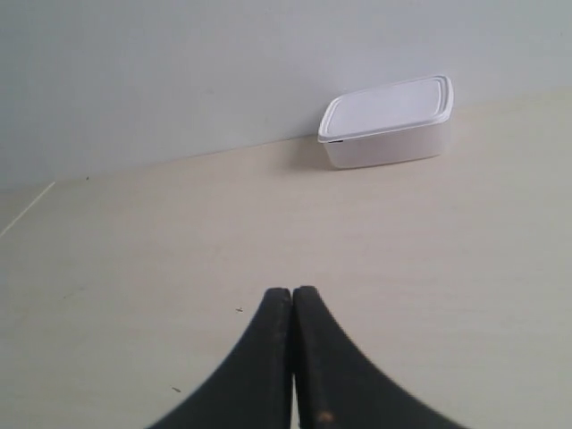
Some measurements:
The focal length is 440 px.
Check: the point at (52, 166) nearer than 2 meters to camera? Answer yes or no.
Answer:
yes
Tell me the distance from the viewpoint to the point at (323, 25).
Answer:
0.653 meters
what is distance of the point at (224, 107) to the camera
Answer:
0.805 meters
